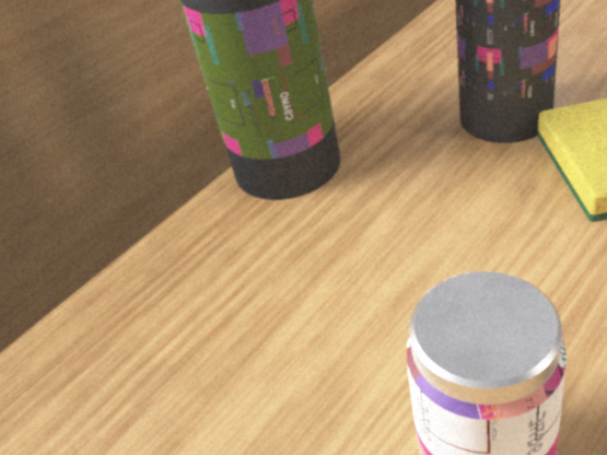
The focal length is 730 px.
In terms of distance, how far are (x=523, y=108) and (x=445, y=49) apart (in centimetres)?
16.8

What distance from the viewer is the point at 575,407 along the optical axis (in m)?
0.388

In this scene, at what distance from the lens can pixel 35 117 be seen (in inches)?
32.18

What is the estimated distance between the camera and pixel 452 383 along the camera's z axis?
11.26 inches

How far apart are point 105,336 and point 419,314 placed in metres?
0.259

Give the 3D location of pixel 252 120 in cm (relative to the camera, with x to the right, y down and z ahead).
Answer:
(-3.6, -7.5, 51.9)

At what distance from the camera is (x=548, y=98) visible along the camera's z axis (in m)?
0.555

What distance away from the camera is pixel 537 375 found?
0.281m

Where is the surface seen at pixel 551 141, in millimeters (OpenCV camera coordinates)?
(186, -65, 534)

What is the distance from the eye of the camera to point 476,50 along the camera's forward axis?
52.8cm

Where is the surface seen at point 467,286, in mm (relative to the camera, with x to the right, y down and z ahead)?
(73, 26, 318)

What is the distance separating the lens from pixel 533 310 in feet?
0.989

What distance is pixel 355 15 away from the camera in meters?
1.190

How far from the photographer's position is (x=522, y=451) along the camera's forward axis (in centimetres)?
30.8
